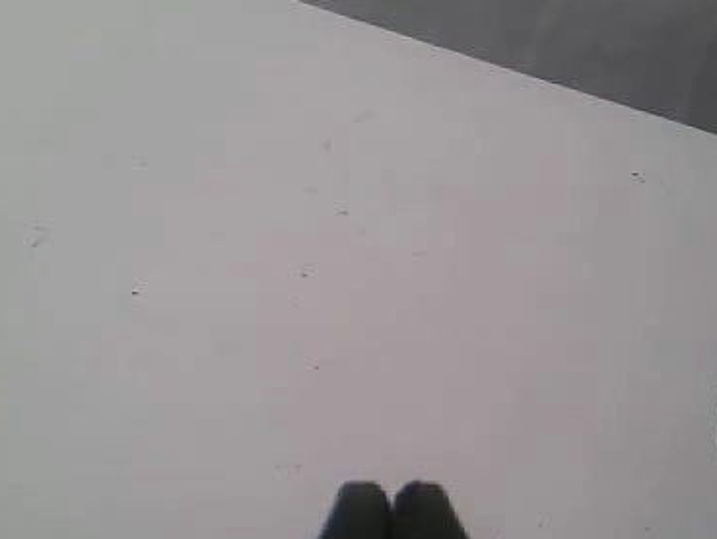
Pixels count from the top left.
1. Distance of the surface at (65, 409) from the lens?
0.39 m
2. Report the point-to-point distance between the surface at (614, 417) and the surface at (129, 491).
0.22 m
3. Judge whether the surface at (39, 347) lies more than 0.2 m away from the camera.
yes
4. Is the camera more than 1 m away from the surface at (379, 300)?
no
